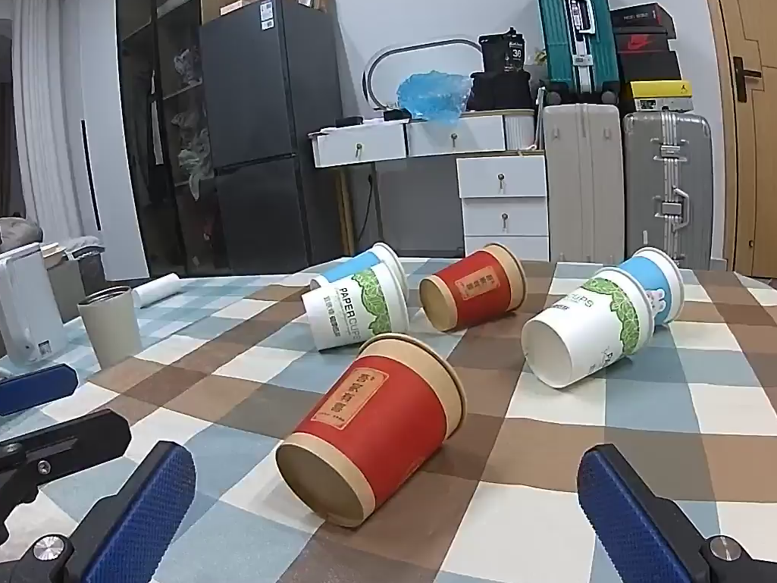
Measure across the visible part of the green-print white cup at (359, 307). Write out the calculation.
Real size ≈ 8.7 cm
Opposite edges: (309, 323), (404, 294)
Size in pixels = √((404 - 309)² + (323 - 294)²) = 99 px
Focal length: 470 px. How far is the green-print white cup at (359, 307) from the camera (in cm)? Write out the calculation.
Depth = focal length × real size / size in pixels = 470 × 8.7 / 99 = 41.3 cm
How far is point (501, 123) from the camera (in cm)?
164.2
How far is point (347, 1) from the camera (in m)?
2.086
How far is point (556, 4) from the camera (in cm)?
140.1
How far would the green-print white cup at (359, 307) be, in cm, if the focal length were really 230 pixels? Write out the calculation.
Depth = focal length × real size / size in pixels = 230 × 8.7 / 99 = 20.2 cm
